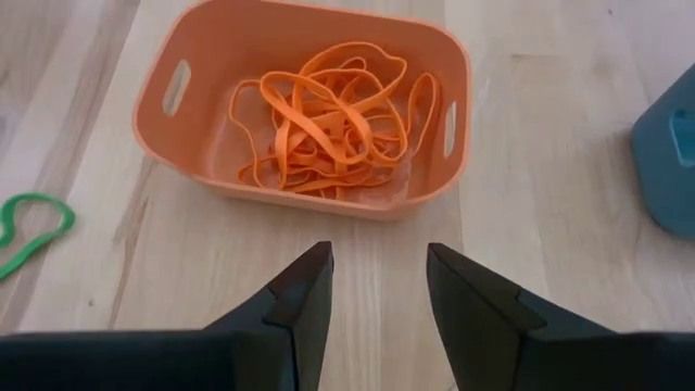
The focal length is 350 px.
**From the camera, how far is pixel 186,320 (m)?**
Approx. 0.184 m.

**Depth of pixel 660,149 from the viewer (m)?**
Approx. 0.199 m.

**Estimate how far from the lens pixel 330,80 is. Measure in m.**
Approx. 0.208 m.

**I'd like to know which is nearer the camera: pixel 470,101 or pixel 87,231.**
Pixel 470,101.

